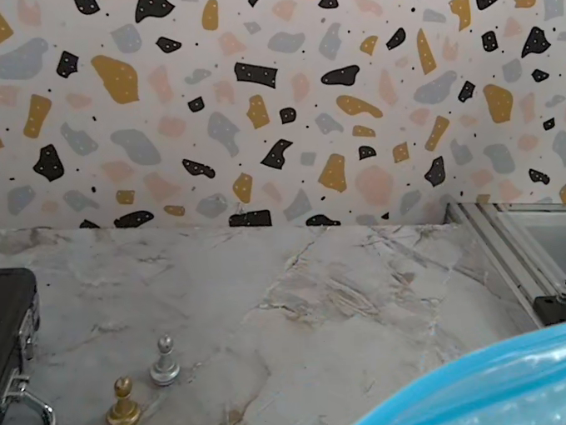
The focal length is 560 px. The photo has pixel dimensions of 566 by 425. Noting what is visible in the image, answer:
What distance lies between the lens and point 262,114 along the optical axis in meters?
0.712

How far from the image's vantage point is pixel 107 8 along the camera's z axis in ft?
2.088

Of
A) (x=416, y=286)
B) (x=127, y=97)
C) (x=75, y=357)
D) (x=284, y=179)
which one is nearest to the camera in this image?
(x=75, y=357)

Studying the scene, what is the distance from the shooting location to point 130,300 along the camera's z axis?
597 millimetres

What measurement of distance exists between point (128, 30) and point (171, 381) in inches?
14.17

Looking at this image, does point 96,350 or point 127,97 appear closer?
point 96,350

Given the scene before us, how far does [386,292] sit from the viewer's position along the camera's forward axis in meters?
0.621

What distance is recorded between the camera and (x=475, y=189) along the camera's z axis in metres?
0.796

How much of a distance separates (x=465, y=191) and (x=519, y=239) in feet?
0.360

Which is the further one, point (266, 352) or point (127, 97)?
point (127, 97)

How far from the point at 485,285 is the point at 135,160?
44.3cm

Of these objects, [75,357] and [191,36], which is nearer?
[75,357]

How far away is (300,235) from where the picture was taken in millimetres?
703

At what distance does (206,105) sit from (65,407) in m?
0.340

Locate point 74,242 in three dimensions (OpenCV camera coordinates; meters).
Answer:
(-0.220, 0.025, 0.665)

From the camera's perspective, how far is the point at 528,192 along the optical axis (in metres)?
0.808

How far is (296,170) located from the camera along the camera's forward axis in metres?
0.751

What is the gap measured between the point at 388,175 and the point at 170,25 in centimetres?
33.6

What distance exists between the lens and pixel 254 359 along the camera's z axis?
53.8 cm

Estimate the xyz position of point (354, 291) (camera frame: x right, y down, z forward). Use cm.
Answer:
(8.1, 7.8, 62.2)

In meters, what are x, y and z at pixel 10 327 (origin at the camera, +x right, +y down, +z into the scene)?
(-0.198, 0.076, 0.474)

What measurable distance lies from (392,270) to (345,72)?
239mm

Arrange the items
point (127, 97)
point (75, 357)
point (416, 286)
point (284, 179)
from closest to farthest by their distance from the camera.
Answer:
point (75, 357), point (416, 286), point (127, 97), point (284, 179)
